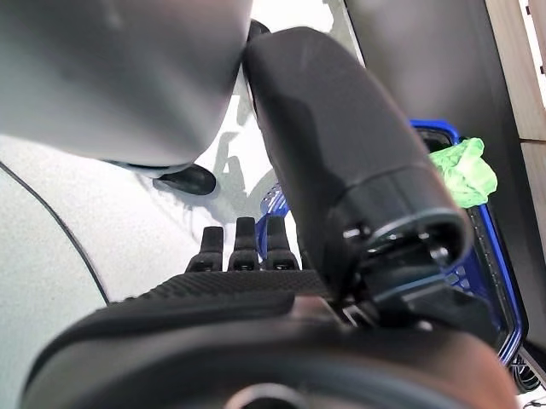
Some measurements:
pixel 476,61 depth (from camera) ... 337 millimetres
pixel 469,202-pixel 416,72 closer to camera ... Pixel 469,202
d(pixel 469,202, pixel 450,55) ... 225 millimetres
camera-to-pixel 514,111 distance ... 310 millimetres
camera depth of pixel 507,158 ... 344 millimetres
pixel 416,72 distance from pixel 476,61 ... 123 millimetres
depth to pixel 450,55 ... 375 millimetres
